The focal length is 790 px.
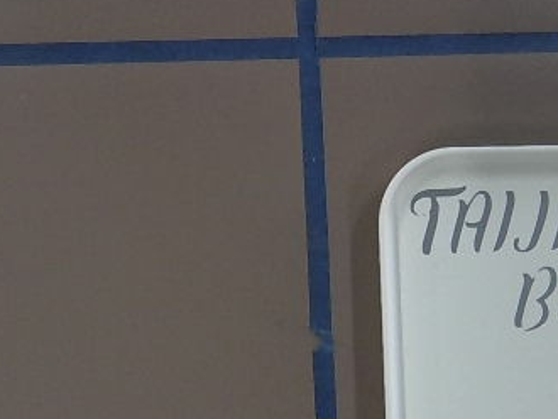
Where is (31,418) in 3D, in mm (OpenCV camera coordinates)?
(-112, 94, 351)

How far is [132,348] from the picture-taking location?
1.168ft

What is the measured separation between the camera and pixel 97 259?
0.358 meters

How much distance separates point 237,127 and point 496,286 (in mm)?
142

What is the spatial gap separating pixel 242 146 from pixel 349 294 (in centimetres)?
8.5

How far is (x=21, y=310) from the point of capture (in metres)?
0.354

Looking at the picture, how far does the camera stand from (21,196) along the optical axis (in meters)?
0.358

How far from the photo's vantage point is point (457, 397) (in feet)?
1.186

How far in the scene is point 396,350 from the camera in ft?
1.175

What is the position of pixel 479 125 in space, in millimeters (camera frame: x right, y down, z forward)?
(95, -39, 375)

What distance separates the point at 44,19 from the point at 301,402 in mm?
211

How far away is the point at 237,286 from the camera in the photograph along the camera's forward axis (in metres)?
0.361

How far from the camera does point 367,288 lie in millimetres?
365

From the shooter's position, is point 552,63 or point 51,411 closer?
point 51,411

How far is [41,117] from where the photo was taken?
0.361 metres

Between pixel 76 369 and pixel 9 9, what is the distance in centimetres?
16.6

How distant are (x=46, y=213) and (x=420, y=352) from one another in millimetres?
183

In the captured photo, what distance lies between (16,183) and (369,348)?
0.178 meters

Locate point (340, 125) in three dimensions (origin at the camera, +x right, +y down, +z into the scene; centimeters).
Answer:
(2.9, -3.9, 37.0)
